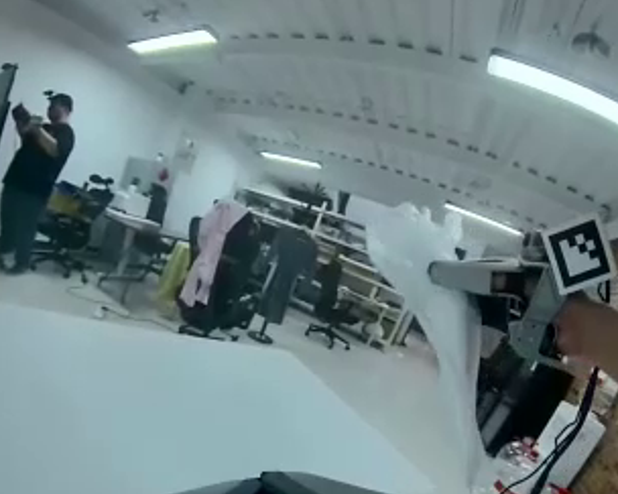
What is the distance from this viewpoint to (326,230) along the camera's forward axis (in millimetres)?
4925

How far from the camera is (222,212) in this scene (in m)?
1.76

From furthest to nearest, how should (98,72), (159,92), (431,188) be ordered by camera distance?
(431,188)
(159,92)
(98,72)

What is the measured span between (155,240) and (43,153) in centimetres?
180.1

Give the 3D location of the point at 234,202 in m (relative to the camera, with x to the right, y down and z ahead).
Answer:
(-0.433, -0.275, 1.815)

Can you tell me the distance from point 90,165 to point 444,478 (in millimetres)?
4722

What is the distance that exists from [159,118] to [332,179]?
9.002 feet

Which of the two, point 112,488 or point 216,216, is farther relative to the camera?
point 216,216

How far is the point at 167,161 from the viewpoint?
3.94m

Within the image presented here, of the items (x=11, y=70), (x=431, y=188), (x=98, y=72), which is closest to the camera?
(x=11, y=70)

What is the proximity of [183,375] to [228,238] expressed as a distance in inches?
53.90

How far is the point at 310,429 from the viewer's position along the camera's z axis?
47.9 centimetres

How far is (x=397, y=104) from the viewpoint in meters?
3.27

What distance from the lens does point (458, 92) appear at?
8.650ft

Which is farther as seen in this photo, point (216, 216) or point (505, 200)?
point (505, 200)

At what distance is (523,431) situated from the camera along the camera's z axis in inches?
86.39

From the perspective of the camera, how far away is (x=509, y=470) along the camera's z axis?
1.45 m

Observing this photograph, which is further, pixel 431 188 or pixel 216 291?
pixel 431 188

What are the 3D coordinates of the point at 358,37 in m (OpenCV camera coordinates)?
(0.456, -1.750, 2.456)

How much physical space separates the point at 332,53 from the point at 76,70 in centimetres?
275.8

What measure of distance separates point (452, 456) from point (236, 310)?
2.07 m

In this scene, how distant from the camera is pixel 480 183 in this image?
403.0 cm

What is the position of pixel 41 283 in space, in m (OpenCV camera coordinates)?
(-2.314, 0.217, 2.063)
